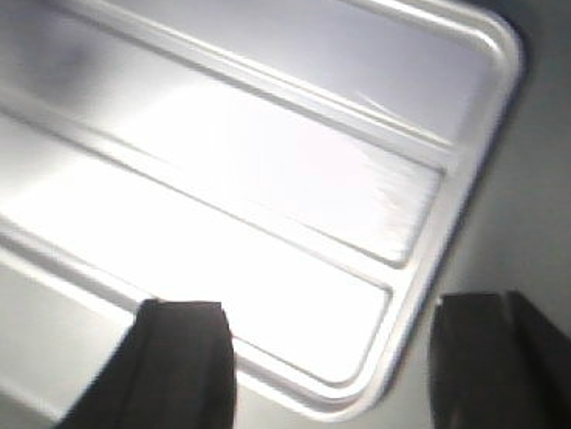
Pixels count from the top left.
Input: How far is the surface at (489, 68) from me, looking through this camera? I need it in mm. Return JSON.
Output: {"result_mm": 249}
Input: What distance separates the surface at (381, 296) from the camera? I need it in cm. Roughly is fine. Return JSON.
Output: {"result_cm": 25}
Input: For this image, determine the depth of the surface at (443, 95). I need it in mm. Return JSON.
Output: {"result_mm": 243}
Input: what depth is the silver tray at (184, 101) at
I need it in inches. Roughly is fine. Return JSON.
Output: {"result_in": 11}
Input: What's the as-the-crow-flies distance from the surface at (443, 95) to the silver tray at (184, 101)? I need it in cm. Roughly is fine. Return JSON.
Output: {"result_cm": 10}
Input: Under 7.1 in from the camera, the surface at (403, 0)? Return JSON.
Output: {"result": false}
